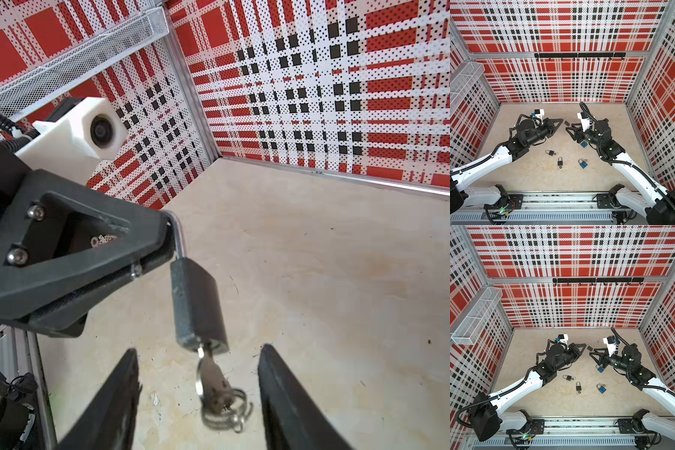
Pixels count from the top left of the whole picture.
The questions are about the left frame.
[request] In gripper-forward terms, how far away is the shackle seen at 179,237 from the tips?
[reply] 3.2 cm
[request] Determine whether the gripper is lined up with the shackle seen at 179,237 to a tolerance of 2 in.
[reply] yes
